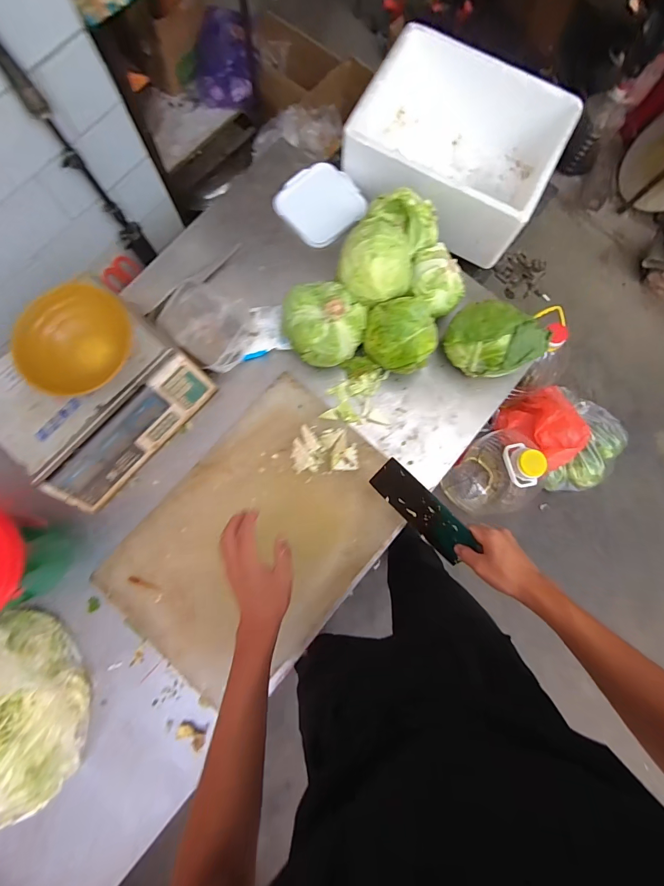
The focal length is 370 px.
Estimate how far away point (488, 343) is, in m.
0.67
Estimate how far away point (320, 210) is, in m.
0.83
